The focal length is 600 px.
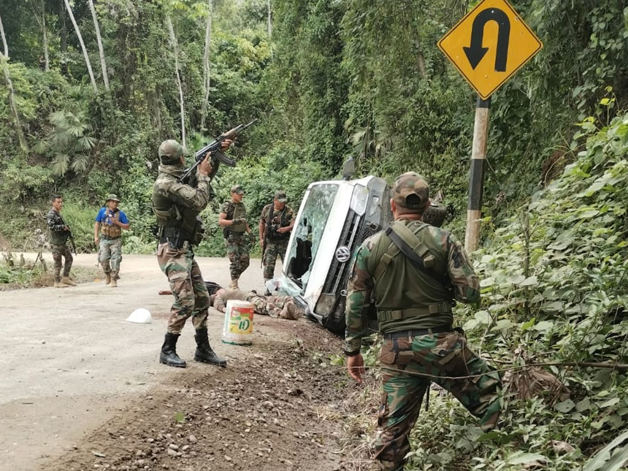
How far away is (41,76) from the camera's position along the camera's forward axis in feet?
100

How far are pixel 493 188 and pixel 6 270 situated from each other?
10.4 meters

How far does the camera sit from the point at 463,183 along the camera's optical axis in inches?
425

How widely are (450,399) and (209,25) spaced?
3008 cm

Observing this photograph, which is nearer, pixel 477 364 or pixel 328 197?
pixel 477 364

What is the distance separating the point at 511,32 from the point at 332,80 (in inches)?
657

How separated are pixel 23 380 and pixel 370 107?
14.0 metres

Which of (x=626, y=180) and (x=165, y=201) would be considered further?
(x=165, y=201)

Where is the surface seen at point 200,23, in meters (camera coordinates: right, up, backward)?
(-6.39, 11.93, -33.33)

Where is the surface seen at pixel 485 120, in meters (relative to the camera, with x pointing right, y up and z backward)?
(1.33, 0.89, -4.64)

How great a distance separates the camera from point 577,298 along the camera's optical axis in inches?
152

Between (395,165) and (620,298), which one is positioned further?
(395,165)

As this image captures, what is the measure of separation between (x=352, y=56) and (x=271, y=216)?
3954mm

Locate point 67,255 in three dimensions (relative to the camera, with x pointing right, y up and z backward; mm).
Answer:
(-5150, -415, -12338)

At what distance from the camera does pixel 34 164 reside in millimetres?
29994

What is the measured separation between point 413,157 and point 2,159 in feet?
82.3

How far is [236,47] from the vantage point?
3640cm

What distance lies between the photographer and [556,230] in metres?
4.65

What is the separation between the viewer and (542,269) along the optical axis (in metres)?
4.15

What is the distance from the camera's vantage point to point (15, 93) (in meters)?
29.2

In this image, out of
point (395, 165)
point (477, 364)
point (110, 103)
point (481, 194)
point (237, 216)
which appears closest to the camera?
point (477, 364)

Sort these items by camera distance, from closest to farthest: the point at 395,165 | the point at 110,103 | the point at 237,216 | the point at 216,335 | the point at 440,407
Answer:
the point at 440,407 → the point at 216,335 → the point at 237,216 → the point at 395,165 → the point at 110,103

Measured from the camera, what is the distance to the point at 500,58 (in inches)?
177
